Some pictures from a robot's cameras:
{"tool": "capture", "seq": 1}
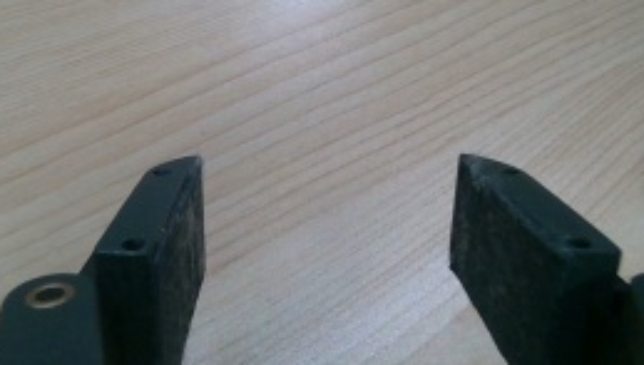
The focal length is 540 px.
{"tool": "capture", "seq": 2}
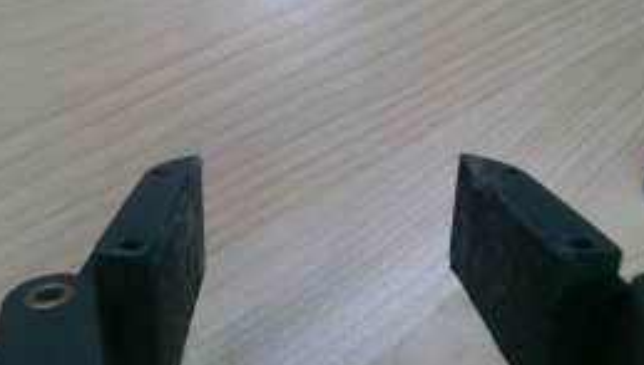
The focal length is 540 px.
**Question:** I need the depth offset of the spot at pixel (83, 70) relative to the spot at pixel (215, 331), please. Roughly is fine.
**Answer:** 5 cm

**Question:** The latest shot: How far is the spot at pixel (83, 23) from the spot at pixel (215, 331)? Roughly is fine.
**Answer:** 14 cm

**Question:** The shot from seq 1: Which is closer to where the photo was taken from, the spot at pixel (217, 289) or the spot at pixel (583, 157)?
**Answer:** The spot at pixel (217, 289)

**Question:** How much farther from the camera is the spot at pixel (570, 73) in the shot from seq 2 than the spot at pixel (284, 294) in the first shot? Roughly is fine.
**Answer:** 5 cm

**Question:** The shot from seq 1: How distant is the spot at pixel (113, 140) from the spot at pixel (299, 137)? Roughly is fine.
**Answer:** 6 cm

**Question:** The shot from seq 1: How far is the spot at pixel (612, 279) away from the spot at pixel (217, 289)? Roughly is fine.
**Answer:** 10 cm

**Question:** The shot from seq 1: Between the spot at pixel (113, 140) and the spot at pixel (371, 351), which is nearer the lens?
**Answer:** The spot at pixel (371, 351)

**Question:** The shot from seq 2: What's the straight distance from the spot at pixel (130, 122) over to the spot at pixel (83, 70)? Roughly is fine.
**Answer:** 3 cm

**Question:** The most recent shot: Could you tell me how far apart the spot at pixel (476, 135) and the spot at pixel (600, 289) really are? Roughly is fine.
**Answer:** 11 cm

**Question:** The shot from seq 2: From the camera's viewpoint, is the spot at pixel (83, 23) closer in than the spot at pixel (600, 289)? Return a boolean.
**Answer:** False

